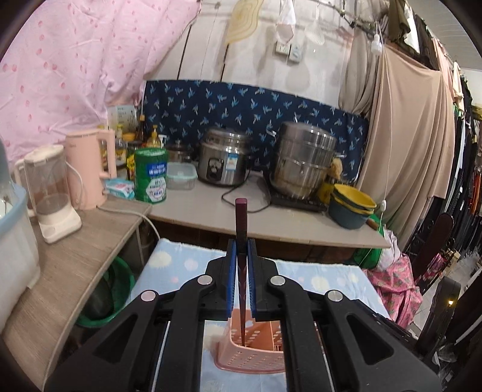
Pulling a string tight with the pink kettle as the anchor and the rice cooker as the far end, which way does it stretch in the image, right or left? Answer: right
Would pushing the rice cooker to the left, as seen from the camera, move it toward the pink kettle? Answer: yes
Which image direction, right or left, takes a centred tool toward the green tin located at 150,175? Answer: left
